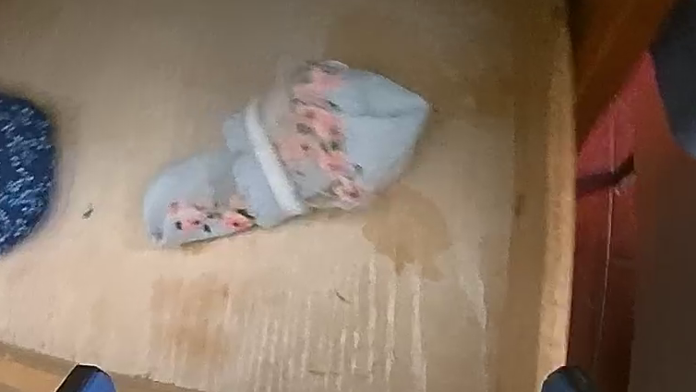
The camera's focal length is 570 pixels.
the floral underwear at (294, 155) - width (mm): 57
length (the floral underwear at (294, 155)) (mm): 120
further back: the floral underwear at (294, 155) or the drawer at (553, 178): floral underwear
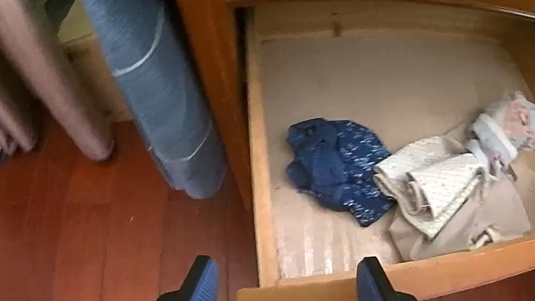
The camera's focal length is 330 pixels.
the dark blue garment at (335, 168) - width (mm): 73
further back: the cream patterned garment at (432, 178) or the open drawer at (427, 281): cream patterned garment
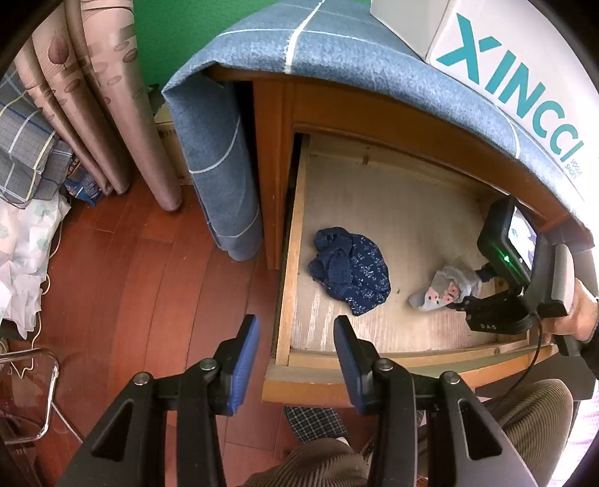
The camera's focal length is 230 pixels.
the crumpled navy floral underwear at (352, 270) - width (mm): 110
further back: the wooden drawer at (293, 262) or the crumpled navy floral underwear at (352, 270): crumpled navy floral underwear
